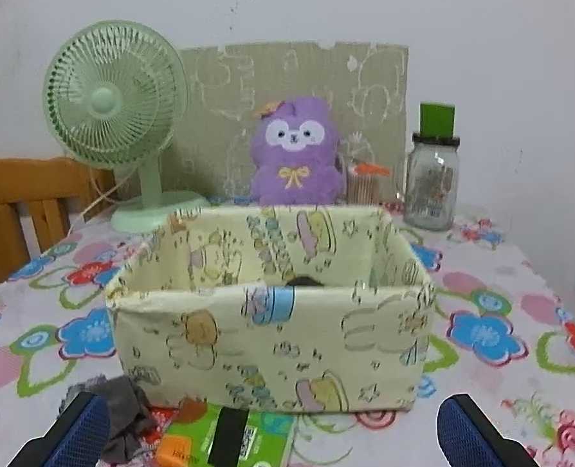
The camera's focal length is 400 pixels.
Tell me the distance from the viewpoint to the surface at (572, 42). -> 54.5 centimetres
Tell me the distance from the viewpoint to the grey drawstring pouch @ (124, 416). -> 20.9 centimetres
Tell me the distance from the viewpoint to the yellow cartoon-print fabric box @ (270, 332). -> 21.8 centimetres
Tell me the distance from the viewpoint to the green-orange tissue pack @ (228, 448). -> 19.8 centimetres
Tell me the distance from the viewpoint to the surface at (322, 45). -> 63.1 centimetres
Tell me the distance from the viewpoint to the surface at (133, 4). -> 62.5 centimetres
